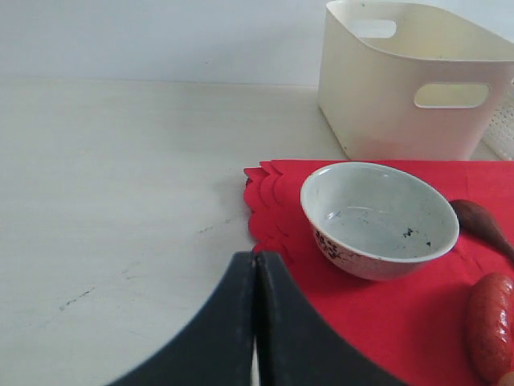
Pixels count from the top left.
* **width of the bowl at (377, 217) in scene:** 11.2 cm.
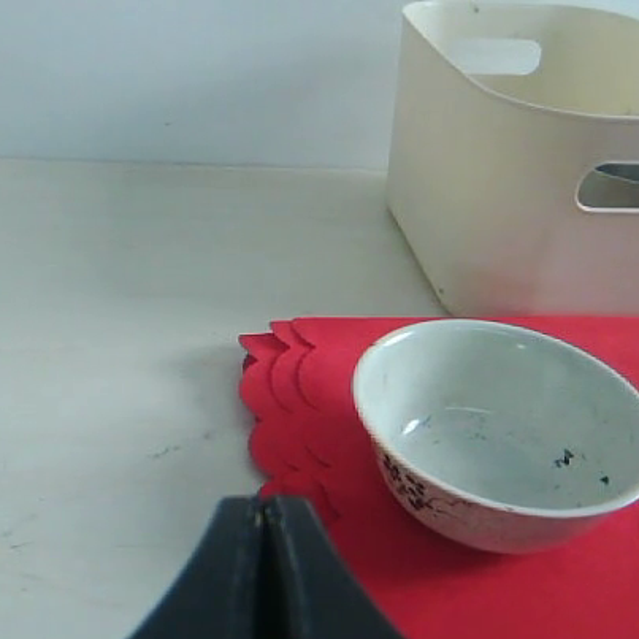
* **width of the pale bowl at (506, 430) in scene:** 10.9 cm.
